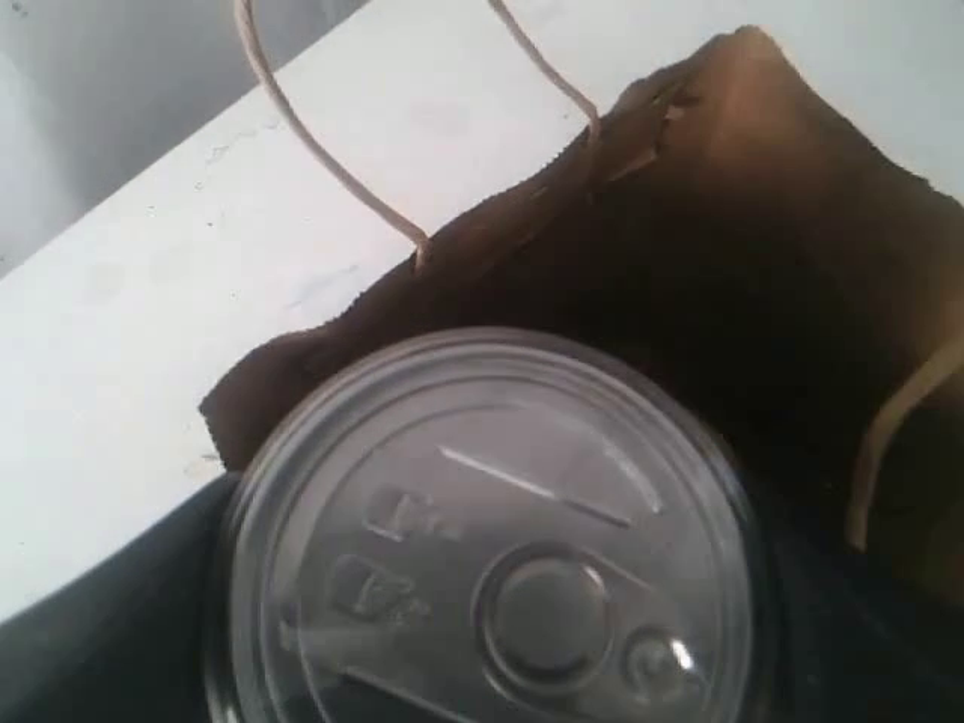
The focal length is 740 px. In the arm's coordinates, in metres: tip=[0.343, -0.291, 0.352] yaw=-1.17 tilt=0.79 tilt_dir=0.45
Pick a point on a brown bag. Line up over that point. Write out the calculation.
Brown bag: pixel (738, 247)
Spot straight below the gripper: (509, 629)
Gap right in the picture ≈ 0.102 m
Gap up in the picture ≈ 0.146 m
Picture right, in the arm's axes = (cos(yaw), sin(yaw)) = (cos(-1.17), sin(-1.17)) = (0.390, -0.921)
Picture up, in the arm's axes = (-sin(yaw), cos(yaw)) = (0.921, 0.390)
Move = gap right · picture right + gap up · picture up = 0.102 · (0.390, -0.921) + 0.146 · (0.921, 0.390) = (0.174, -0.037) m
Goal = tip + move = (0.343, -0.291) + (0.174, -0.037) = (0.517, -0.328) m
Length of the move = √(0.174² + (-0.037)²) = 0.178 m
Lined up to begin with (within 0.02 m)? 0.178 ≥ 0.02, so no
